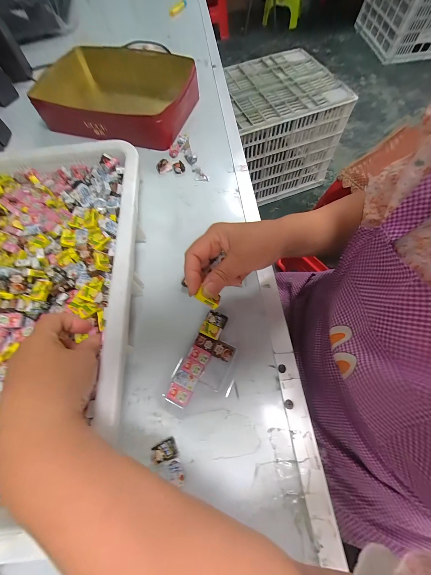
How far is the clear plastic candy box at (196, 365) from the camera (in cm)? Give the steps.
Opposite edges: (227, 317), (182, 409)
True span ~ 12.7 cm
Span in the image = sqrt((227 - 182)**2 + (409 - 317)**2) = 102 px
Focal length ~ 220 px
Distance from the camera = focal length * true span / span in the image = 220 * 12.7 / 102 = 27.4 cm
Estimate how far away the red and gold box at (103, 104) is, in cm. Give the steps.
Opposite edges: (37, 79), (194, 107)
True span ~ 33.2 cm
Span in the image = sqrt((194 - 37)**2 + (107 - 79)**2) = 159 px
Distance from the camera = focal length * true span / span in the image = 220 * 33.2 / 159 = 45.9 cm
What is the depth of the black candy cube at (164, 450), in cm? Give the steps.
Opposite edges: (151, 456), (177, 448)
True span ~ 3.0 cm
Span in the image = sqrt((177 - 151)**2 + (456 - 448)**2) = 27 px
Distance from the camera = focal length * true span / span in the image = 220 * 3.0 / 27 = 24.4 cm
